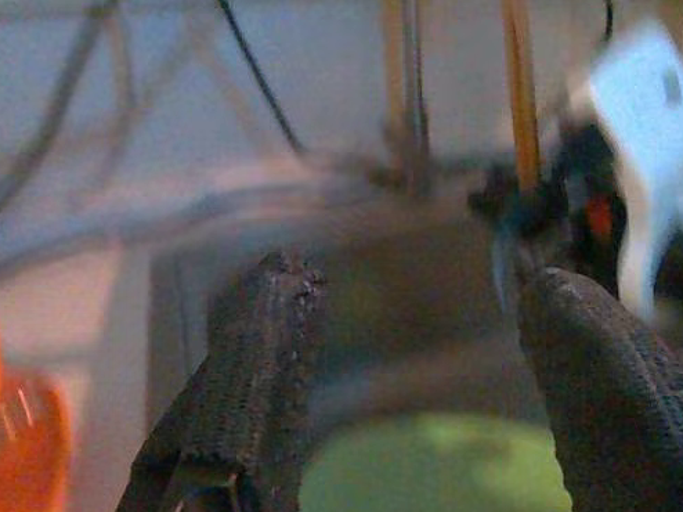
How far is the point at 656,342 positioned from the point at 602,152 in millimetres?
130

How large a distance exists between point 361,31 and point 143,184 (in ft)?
0.820

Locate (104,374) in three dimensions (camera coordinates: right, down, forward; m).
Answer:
(-0.137, 0.069, 0.330)

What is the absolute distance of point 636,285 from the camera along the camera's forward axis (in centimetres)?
19.1

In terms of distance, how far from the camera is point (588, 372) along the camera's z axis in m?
0.075

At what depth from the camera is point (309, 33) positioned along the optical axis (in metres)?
0.516

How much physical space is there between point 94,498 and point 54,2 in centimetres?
37.5

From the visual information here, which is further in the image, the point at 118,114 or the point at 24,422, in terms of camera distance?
the point at 118,114

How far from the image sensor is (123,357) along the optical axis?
0.344 m

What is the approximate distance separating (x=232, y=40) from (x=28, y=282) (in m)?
0.264

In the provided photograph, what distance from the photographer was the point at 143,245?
50.6 centimetres

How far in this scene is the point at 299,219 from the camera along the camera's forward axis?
0.536 meters

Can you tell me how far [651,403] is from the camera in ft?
0.210

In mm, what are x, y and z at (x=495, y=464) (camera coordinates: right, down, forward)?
(122, 165, 430)

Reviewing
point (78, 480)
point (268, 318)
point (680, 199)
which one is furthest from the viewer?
point (78, 480)

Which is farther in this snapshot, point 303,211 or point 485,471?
point 303,211

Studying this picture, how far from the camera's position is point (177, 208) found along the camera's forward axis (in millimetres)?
537
